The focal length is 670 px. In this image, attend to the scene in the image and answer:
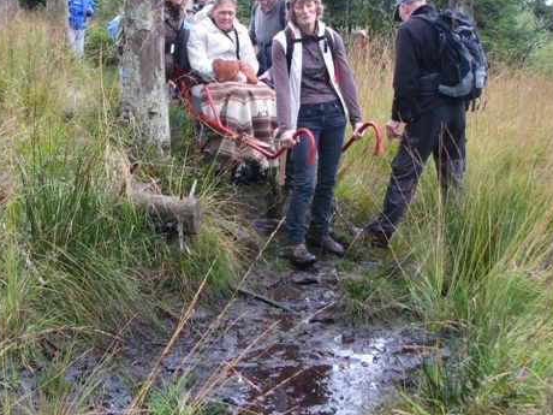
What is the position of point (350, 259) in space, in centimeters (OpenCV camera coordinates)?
(59, 41, 539)

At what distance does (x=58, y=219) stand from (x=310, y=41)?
2363mm

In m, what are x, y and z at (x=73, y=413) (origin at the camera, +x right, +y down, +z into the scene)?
(-0.78, 0.80, 2.59)

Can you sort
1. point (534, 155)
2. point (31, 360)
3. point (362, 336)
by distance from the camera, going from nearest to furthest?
point (31, 360)
point (362, 336)
point (534, 155)

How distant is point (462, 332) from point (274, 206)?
8.34 ft

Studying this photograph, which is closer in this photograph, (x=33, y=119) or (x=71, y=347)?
(x=71, y=347)

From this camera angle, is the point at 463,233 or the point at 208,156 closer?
the point at 463,233

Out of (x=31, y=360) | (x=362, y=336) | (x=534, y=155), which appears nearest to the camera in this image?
(x=31, y=360)

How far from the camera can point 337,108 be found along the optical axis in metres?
5.14

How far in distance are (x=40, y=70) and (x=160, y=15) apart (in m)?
1.07

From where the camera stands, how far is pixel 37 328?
3.36 meters

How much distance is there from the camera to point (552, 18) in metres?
21.9

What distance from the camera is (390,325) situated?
14.2 ft

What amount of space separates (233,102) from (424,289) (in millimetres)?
2492

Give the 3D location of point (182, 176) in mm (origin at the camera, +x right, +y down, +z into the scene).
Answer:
(-654, -217, 4642)

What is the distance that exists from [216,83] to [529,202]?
2832mm

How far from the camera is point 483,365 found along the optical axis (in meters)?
3.06

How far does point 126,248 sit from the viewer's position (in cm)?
401

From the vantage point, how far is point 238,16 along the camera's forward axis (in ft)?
46.2

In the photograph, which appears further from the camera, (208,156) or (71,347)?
(208,156)

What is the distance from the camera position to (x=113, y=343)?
3.56 metres

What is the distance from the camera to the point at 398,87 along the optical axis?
502 centimetres

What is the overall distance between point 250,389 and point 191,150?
9.08ft
